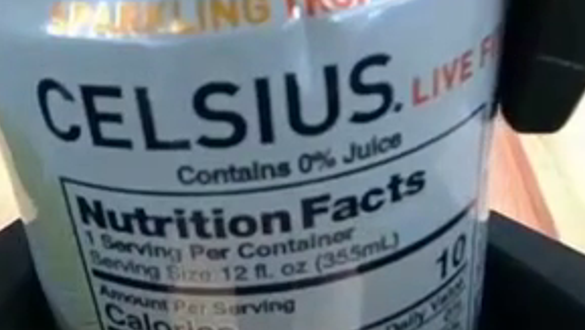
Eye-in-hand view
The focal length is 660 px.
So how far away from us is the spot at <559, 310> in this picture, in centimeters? 7.6 cm
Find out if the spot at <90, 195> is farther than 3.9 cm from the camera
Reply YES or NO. YES
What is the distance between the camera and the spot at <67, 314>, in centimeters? 7.0 cm
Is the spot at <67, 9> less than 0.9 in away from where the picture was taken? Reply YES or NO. NO
